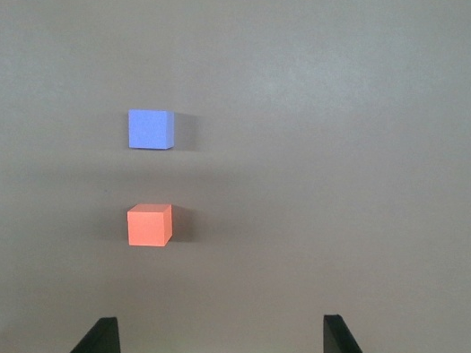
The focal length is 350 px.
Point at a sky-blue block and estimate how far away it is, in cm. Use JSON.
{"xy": [151, 127], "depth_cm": 55.2}
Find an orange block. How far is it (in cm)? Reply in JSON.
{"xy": [149, 220], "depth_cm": 58.6}
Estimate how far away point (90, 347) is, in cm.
12.4
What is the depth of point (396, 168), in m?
0.614
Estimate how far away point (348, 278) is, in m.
0.663
